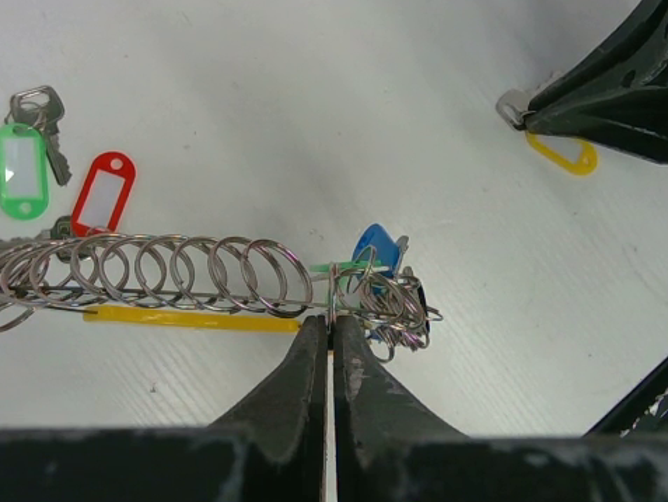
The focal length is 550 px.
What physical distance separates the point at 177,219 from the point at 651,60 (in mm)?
234

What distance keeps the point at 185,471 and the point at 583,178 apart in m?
0.343

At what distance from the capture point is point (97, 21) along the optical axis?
0.947 feet

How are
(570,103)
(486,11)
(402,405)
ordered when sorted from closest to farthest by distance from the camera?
1. (402,405)
2. (570,103)
3. (486,11)

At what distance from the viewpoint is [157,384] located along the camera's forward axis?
28.0 centimetres

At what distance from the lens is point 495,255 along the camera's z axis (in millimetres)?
316

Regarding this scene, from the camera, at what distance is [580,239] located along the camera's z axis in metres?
0.327

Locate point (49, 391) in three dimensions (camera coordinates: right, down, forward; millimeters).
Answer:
(-141, 70, 271)

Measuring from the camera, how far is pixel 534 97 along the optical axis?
0.316 meters

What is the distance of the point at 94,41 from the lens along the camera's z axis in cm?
28.8

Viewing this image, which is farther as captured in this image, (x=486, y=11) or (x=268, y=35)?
(x=486, y=11)

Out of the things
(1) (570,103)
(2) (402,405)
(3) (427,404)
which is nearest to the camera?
(2) (402,405)

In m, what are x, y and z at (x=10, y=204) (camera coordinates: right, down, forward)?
(-0.161, -0.023, 0.271)

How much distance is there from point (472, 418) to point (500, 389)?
2.3 centimetres

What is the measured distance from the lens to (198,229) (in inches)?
11.38

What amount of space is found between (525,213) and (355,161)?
0.106 m

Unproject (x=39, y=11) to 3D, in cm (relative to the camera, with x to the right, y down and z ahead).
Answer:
(-15.3, -12.4, 28.4)

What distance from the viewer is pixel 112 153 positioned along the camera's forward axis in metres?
0.284

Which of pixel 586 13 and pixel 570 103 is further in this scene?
pixel 586 13

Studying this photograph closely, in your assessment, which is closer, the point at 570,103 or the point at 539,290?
the point at 570,103

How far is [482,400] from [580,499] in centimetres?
29.5

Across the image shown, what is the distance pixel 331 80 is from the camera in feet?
1.010

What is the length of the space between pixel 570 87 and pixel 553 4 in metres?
0.082
